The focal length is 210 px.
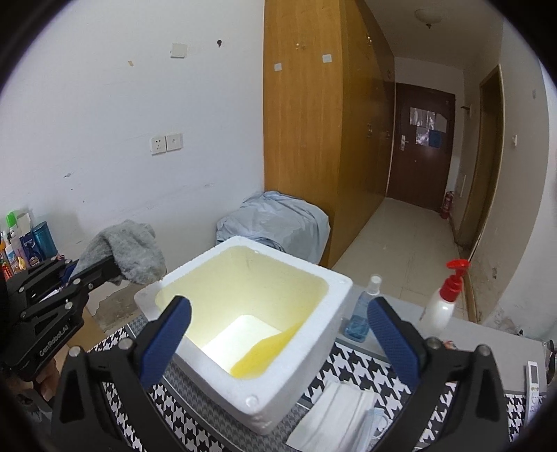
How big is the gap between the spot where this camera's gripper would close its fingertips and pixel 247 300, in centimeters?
21.9

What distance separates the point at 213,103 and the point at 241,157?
1.395 ft

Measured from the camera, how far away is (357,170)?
1.56 meters

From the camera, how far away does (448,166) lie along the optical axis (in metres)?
2.45

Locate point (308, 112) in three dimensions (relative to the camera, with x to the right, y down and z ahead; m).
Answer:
(0.187, -0.778, 1.165)

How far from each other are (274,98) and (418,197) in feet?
9.73

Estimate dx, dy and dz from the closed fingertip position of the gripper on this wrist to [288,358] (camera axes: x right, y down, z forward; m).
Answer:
(0.006, 0.055, 0.013)

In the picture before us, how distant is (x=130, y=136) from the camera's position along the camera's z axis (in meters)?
0.72

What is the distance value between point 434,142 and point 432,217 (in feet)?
3.98

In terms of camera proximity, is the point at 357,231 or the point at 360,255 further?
the point at 357,231

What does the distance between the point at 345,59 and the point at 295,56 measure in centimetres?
32.6

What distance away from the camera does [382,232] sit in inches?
88.11

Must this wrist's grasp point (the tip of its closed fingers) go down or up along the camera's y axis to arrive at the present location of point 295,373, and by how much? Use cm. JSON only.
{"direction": "down", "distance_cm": 6.8}

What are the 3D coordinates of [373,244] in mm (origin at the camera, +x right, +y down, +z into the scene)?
(964, 77, 2020)

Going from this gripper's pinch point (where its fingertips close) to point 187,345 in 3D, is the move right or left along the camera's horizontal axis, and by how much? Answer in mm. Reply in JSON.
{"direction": "left", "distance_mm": 76}

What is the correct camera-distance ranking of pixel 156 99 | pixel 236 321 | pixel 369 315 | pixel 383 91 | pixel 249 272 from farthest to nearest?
pixel 383 91 > pixel 156 99 > pixel 236 321 > pixel 249 272 > pixel 369 315

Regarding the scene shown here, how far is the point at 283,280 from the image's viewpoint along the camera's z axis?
0.870 ft

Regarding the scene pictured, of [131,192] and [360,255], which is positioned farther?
[360,255]

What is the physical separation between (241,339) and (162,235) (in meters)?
0.94

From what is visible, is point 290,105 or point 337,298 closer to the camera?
point 337,298

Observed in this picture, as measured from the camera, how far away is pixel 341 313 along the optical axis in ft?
0.70

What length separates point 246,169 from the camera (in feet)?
4.64

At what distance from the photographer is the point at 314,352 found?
16.8 centimetres

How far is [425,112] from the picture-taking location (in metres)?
2.33

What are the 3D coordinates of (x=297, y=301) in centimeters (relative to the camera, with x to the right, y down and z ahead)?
(2.3, 8.3, 26.4)

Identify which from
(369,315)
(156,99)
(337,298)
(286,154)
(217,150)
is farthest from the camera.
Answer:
(286,154)

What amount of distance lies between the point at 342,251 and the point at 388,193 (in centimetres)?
217.9
